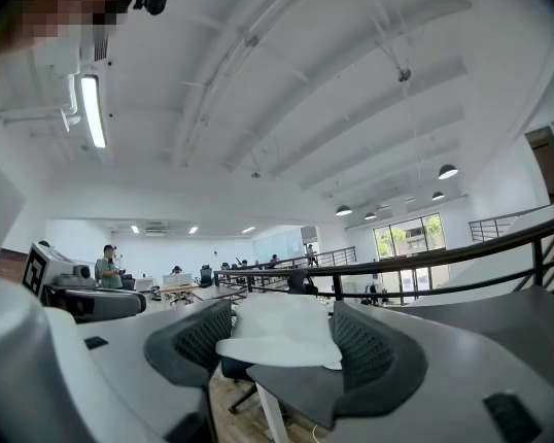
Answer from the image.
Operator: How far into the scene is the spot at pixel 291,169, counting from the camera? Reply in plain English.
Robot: Depth: 4.91 m.
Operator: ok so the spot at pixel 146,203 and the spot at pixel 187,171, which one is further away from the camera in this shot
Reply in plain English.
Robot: Looks like the spot at pixel 187,171.
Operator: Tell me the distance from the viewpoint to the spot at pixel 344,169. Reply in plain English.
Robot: 4.64 m.
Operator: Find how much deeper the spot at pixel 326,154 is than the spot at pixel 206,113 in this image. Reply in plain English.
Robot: About 2.06 m further away.
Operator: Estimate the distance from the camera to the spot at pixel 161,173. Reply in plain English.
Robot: About 3.15 m.
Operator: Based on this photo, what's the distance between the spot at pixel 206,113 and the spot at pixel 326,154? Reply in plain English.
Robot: Around 3.32 m.
